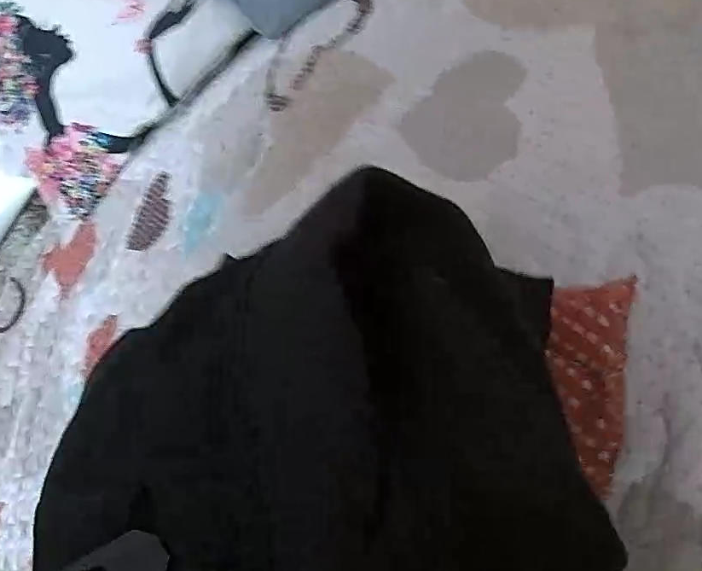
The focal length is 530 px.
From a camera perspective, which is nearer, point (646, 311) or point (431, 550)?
point (431, 550)

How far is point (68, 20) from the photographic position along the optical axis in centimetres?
41.0

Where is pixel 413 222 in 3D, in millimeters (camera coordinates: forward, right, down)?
(139, 16, -17)

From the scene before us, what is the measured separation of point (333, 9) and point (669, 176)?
0.30 m

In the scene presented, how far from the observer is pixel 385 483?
0.10 meters

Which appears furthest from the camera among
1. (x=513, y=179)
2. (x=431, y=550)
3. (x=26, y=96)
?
(x=26, y=96)

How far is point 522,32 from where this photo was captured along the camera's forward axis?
0.21m

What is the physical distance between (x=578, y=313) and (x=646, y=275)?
0.075 ft

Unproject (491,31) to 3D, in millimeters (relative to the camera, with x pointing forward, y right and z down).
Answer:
(223, 67, -124)

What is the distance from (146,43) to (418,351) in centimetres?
43.1

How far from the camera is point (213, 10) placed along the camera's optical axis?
40.4cm

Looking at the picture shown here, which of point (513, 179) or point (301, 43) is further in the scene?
point (301, 43)

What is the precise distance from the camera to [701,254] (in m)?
0.12

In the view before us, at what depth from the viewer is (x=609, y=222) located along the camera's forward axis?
0.475 ft

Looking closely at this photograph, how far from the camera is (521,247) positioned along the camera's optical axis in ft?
0.53

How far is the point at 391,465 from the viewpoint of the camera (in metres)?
0.10

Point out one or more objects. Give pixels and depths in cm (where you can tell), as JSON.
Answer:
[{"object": "pants", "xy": [351, 429]}, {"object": "printed pillow", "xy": [87, 27], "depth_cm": 41.2}]

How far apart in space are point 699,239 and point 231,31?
1.354 ft
